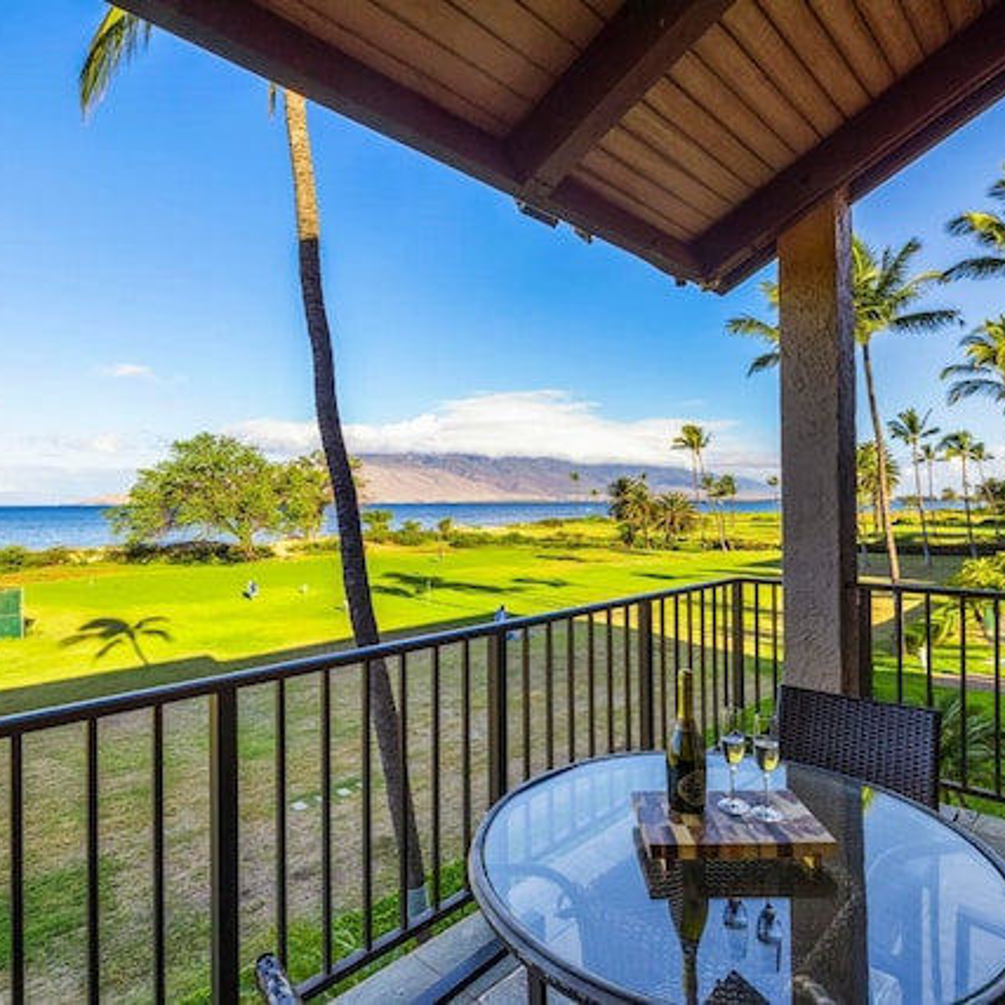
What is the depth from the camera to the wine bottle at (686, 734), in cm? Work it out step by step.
Opposite edges: (686, 669), (686, 815)
Real size across the line of sight ≈ 29.9 cm
Size in pixels = 815 − 669 = 146 px
Focal length ≈ 680 px
Depth = focal length × real size ÷ size in pixels = 680 × 29.9 ÷ 146 = 139.3 cm
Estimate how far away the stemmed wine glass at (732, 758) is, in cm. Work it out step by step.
Opposite edges: (733, 710), (733, 795)
Real size across the line of sight ≈ 18.3 cm
Size in pixels = 795 − 710 = 85 px
Depth = focal length × real size ÷ size in pixels = 680 × 18.3 ÷ 85 = 146.4 cm
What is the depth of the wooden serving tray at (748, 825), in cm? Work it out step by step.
Opposite edges: (636, 833), (830, 831)
Real size across the line of sight ≈ 36.8 cm
Size in pixels = √((830 − 636)² + (833 − 831)²) = 194 px
Depth = focal length × real size ÷ size in pixels = 680 × 36.8 ÷ 194 = 129.0 cm
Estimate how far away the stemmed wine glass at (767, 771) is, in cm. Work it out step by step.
Opposite edges: (759, 714), (768, 821)
Real size across the line of sight ≈ 23.2 cm
Size in pixels = √((768 − 759)² + (821 − 714)²) = 107 px
Depth = focal length × real size ÷ size in pixels = 680 × 23.2 ÷ 107 = 147.4 cm
